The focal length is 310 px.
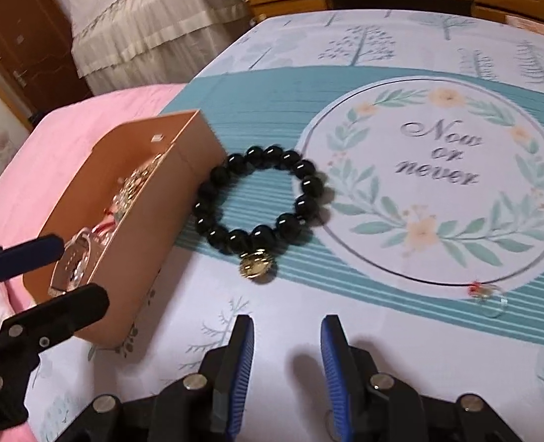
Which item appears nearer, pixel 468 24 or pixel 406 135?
pixel 406 135

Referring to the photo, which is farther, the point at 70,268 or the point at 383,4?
the point at 383,4

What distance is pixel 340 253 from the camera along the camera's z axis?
6.30 inches

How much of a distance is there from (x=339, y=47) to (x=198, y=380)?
1.151 ft

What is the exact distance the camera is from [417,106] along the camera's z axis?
0.209 m

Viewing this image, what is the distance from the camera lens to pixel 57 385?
0.172 m

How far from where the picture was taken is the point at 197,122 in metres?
0.206

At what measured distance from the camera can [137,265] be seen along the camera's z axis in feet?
0.594

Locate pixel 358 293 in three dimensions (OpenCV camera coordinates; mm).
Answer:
(43, 36, 144)

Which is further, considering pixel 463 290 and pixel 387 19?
pixel 387 19

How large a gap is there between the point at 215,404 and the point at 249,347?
0.107 feet

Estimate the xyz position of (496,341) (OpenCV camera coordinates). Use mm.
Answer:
(104, 54, 104)

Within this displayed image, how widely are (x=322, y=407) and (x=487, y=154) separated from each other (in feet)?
0.604

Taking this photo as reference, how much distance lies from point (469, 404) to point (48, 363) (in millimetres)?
288

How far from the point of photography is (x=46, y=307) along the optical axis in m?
0.097

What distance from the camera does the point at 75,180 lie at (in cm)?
24.2

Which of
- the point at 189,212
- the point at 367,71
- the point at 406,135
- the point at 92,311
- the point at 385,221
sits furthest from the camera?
the point at 367,71

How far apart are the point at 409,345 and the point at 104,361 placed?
0.191 meters

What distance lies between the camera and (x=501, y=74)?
20.4 centimetres

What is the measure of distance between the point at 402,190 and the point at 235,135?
0.152 meters

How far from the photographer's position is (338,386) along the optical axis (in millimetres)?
78

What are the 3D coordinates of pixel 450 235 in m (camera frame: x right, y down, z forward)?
(0.095, 0.007, 0.143)

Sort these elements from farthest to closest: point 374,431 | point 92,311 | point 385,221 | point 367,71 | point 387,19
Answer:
point 387,19 > point 367,71 > point 385,221 > point 92,311 > point 374,431
